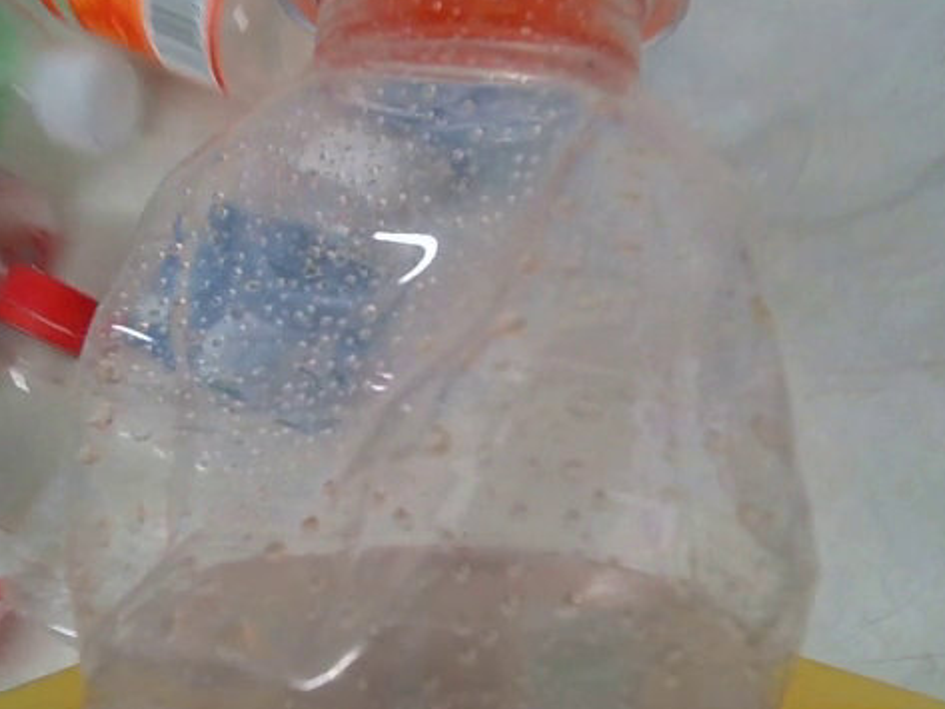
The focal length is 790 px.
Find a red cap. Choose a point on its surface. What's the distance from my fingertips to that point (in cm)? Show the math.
Where the fingertips would meet: pixel (450, 670), depth ≈ 9.3 cm
Red cap: pixel (36, 302), depth ≈ 22.3 cm
Ahead = object depth - fingertip depth = 22.3 - 9.3 = 13.0 cm
Right of the fingertips ≈ -11.6 cm
Down from the fingertips ≈ -5.6 cm
Total distance = √(ahead² + right² + down²) = √(13.0² + (-11.6)² + (-5.6)²) = 18.3 cm
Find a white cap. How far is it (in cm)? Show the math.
Location: (80, 86)
Edges: (28, 98), (140, 98)
Size in pixels = 140 - 28 = 112 px
True size ≈ 3.3 cm
Depth = focal length · true size / size in pixels = 790 · 3.3 / 112 = 23.3 cm
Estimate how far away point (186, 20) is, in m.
0.229
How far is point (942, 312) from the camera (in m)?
0.235
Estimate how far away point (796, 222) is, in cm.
24.6
